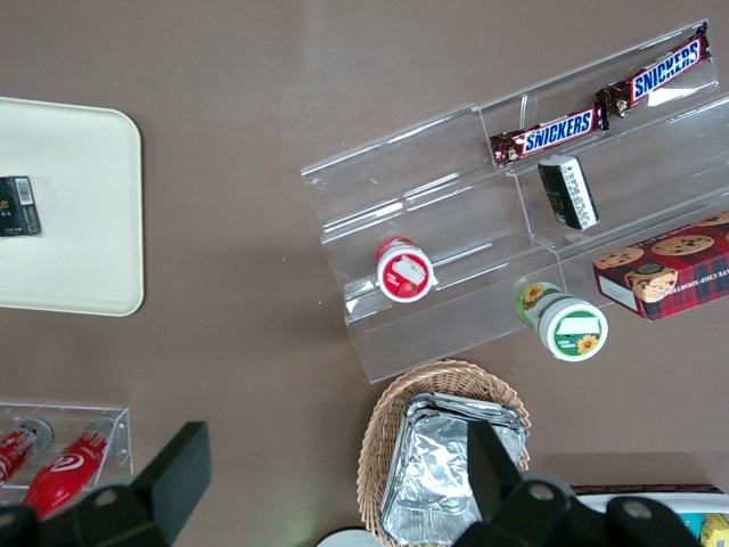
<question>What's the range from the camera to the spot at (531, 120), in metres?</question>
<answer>The camera is 0.543 metres from the spot at (531, 120).</answer>
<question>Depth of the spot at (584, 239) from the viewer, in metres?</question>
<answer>Maybe 0.523 metres.</answer>
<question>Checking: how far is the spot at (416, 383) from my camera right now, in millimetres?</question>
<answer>Roughly 599 millimetres from the viewpoint.</answer>
